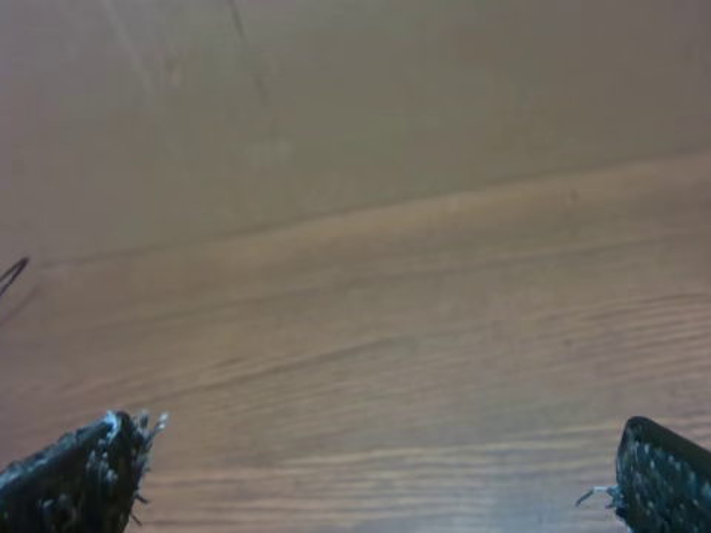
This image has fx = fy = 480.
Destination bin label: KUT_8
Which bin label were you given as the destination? The destination bin label is KUT_8.
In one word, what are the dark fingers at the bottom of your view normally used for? Gripping
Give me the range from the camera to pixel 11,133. 0.650 m
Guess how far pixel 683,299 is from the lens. 0.405 m
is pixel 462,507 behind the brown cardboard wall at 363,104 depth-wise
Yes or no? no
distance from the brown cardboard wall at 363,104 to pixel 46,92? 0.393 m
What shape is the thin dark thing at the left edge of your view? It is shaped like a narrow, pointed loop.
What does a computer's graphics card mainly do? A graphics card mainly processes and renders images for display on a screen.
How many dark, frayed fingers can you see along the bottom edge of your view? You can see two dark, frayed fingers.
